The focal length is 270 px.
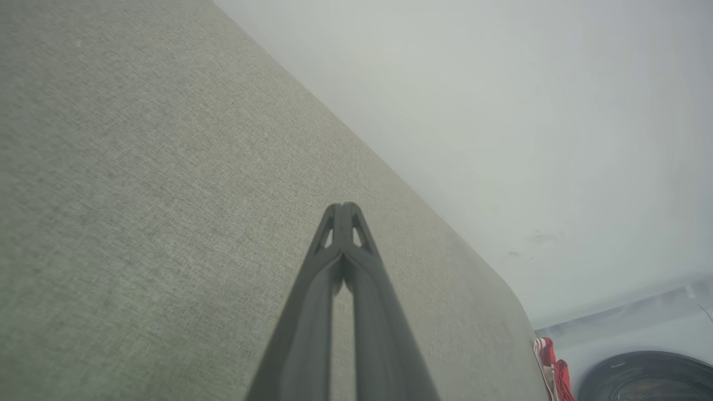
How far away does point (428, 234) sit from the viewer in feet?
1.405

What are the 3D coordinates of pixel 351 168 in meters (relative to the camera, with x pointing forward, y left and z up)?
(0.365, 0.006, 0.031)

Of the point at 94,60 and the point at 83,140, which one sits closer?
the point at 83,140

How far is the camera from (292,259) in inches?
8.58

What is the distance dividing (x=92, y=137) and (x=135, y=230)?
0.065m

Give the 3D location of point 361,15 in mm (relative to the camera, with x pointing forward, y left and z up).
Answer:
(529, -9, 346)

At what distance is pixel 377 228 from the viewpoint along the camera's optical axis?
0.325 metres

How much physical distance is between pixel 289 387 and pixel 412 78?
0.623 meters

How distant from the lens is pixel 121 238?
0.146 m

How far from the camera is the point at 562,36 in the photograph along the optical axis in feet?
1.674

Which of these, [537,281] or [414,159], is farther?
[537,281]

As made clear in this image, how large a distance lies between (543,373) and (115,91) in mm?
738

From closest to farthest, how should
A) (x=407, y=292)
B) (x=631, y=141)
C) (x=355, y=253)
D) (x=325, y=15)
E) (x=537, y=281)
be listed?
(x=355, y=253) → (x=407, y=292) → (x=325, y=15) → (x=631, y=141) → (x=537, y=281)

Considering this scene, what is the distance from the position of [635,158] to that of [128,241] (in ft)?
3.105

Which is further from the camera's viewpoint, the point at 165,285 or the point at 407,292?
the point at 407,292

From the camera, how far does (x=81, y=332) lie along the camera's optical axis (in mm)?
119

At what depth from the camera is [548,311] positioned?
40.80 inches

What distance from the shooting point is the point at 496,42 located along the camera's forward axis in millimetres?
529

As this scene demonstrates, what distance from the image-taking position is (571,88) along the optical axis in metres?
0.563

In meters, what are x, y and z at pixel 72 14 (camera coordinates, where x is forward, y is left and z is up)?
(0.190, 0.216, 0.135)

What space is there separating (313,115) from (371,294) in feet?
1.129

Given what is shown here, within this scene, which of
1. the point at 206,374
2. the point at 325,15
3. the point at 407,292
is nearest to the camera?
the point at 206,374

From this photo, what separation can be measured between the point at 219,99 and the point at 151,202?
128 millimetres
